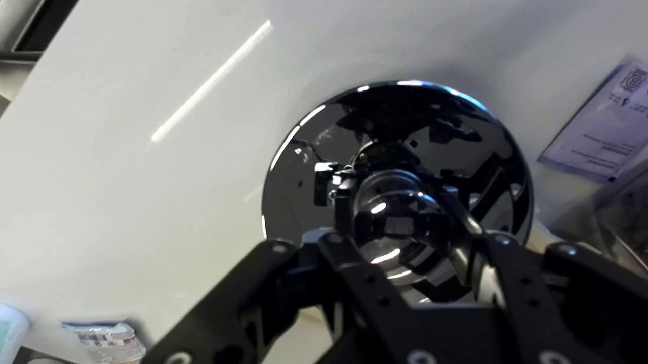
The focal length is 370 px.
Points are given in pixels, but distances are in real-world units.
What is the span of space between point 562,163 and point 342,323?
0.743ft

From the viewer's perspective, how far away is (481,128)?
178 mm

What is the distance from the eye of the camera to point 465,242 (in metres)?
0.14

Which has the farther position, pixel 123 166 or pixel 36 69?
pixel 123 166

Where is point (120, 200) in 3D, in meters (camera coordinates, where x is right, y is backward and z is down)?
(-0.147, -0.264, 0.012)

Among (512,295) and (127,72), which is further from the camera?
(127,72)

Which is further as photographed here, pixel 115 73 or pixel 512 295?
pixel 115 73

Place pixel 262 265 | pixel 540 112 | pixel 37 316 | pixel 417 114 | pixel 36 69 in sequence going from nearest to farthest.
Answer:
1. pixel 262 265
2. pixel 417 114
3. pixel 36 69
4. pixel 540 112
5. pixel 37 316

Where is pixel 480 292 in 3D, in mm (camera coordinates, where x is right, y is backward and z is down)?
(48, -117, 34)

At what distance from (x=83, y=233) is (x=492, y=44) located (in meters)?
0.31

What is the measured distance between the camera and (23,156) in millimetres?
238

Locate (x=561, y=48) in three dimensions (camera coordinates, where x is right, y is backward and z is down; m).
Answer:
(0.131, -0.209, -0.076)

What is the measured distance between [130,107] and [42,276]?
0.20 meters

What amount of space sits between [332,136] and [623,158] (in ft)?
0.69

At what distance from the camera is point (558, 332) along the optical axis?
76 mm

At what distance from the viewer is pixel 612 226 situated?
9.52 inches

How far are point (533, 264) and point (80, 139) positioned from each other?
25.3cm

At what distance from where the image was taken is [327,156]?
0.19 meters

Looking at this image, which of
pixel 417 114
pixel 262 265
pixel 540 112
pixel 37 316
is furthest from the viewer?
pixel 37 316

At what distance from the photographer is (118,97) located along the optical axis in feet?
0.71

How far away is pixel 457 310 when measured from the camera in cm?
9.5

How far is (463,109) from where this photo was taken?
176 millimetres

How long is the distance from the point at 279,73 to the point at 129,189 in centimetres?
13.8
